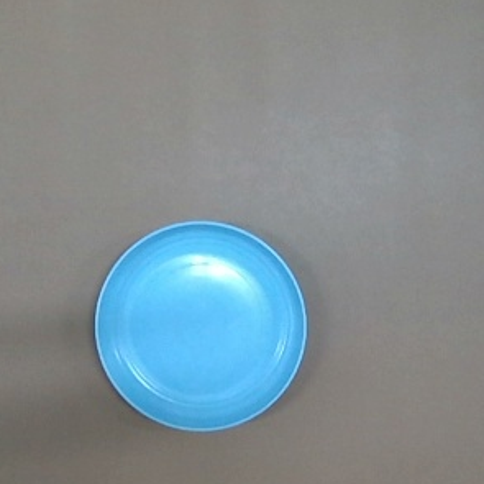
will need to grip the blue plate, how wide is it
Just about 19.9cm.
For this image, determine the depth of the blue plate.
Maybe 60.8cm.
